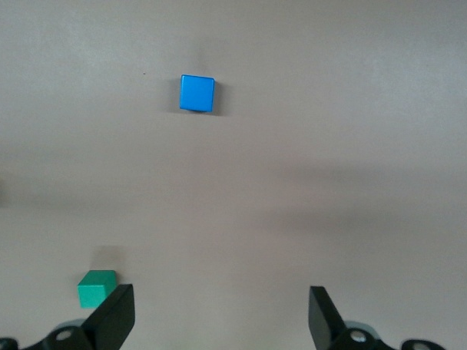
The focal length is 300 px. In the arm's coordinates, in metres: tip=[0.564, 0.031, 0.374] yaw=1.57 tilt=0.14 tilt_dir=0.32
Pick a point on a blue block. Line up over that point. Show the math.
Blue block: pixel (197, 88)
Spot straight below the gripper: (226, 166)
Offset right in the picture ≈ -0.040 m
Offset up in the picture ≈ 0.130 m
Picture right, in the arm's axes = (cos(yaw), sin(yaw)) = (cos(1.57), sin(1.57)) = (0.001, 1.000)
Picture up, in the arm's axes = (-sin(yaw), cos(yaw)) = (-1.000, 0.001)
Move = offset right × picture right + offset up × picture up = -0.040 × (0.001, 1.000) + 0.130 × (-1.000, 0.001) = (-0.130, -0.040) m
Target = tip + move = (0.564, 0.031) + (-0.130, -0.040) = (0.434, -0.009) m
Length of the move = √((-0.130)² + (-0.040)²) = 0.136 m
Lined up before the move (within 0.02 m)? 0.136 ≥ 0.02, so no
